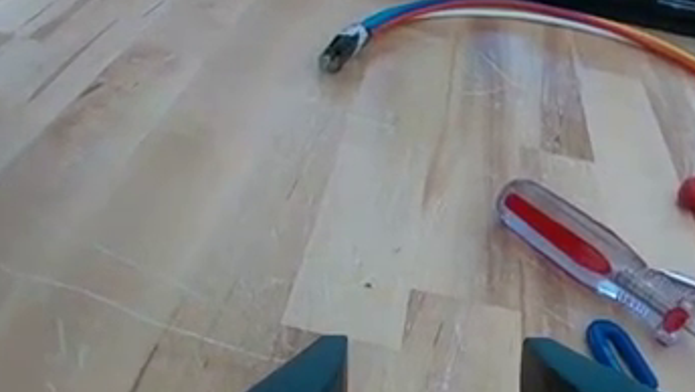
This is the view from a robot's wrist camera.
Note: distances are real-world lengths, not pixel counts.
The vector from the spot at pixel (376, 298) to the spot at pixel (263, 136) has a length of 124 mm.
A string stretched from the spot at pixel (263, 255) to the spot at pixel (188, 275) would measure 32 mm.
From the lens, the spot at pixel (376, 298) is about 261 mm away.
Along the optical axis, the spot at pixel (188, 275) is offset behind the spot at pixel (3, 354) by 42 mm.
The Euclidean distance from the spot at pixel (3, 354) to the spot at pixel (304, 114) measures 206 mm.
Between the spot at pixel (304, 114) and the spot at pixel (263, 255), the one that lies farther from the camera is the spot at pixel (304, 114).
